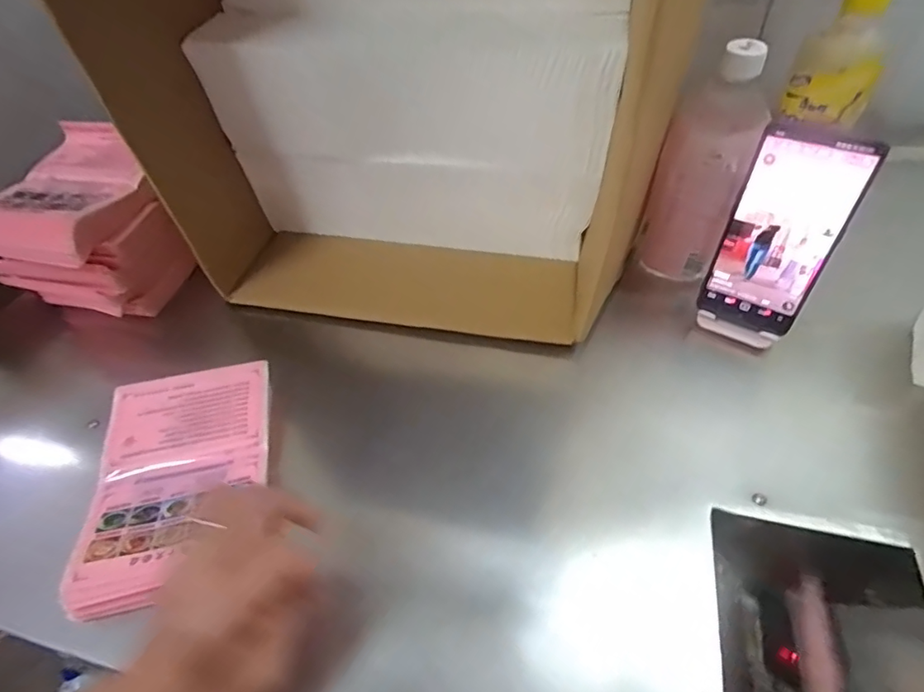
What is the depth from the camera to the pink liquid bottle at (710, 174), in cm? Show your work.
Edge pixels: (756, 38), (655, 275)
Physical size parallel to the image plane ≈ 22.8 cm
Apparent size = √((756 − 655)² + (275 − 38)²) = 258 px
Focal length ≈ 500 px
Distance from the camera = focal length × physical size ÷ apparent size = 500 × 22.8 ÷ 258 = 44.2 cm
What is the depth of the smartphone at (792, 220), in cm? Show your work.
Edge pixels: (831, 129), (741, 343)
Physical size parallel to the image plane ≈ 18.4 cm
Apparent size = √((831 − 741)² + (343 − 129)²) = 232 px
Distance from the camera = focal length × physical size ÷ apparent size = 500 × 18.4 ÷ 232 = 39.7 cm
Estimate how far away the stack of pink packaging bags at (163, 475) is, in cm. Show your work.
Edge pixels: (264, 361), (71, 619)
Physical size parallel to the image plane ≈ 24.0 cm
Apparent size = √((264 − 71)² + (619 − 361)²) = 322 px
Distance from the camera = focal length × physical size ÷ apparent size = 500 × 24.0 ÷ 322 = 37.3 cm
